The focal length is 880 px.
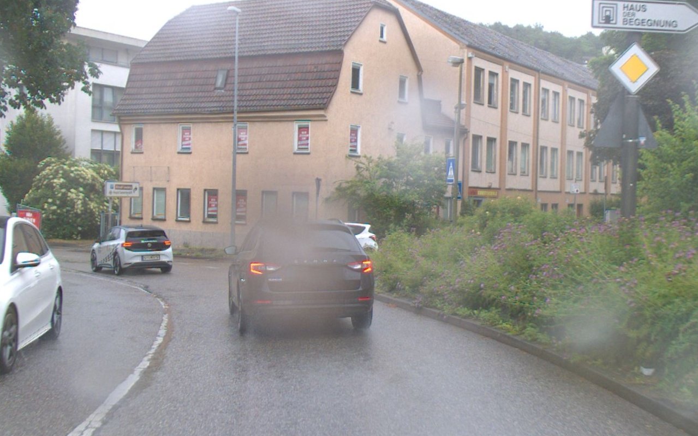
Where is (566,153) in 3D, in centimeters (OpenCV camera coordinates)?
(1548, -442, 6171)

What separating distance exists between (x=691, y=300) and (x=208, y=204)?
1470 inches

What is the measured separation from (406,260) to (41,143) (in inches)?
1713

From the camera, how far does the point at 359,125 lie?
134ft

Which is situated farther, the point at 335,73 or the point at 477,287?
the point at 335,73

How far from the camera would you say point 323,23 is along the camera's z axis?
4152cm

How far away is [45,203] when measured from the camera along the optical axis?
5375 cm

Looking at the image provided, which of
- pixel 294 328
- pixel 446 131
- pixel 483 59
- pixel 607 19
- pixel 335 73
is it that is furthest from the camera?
pixel 483 59

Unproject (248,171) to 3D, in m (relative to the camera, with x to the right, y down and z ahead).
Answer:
(-4.64, -2.08, 41.50)

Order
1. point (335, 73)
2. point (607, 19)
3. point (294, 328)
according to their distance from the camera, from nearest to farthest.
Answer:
point (607, 19) → point (294, 328) → point (335, 73)

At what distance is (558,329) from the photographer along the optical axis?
9859 mm

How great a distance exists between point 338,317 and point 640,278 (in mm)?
4245

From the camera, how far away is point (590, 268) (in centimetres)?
906

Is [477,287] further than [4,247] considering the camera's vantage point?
Yes

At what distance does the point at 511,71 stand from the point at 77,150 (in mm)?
28233

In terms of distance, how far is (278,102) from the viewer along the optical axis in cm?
4024

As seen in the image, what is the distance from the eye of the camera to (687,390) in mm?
6425

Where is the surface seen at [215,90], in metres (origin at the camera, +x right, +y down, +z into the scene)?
(-6.40, -5.88, 43.16)

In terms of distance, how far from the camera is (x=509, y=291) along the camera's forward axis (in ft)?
36.4

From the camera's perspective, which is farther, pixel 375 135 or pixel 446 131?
pixel 446 131

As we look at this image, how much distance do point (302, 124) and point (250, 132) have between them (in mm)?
3073

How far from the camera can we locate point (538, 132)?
5717cm

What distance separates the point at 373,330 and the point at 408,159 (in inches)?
1134
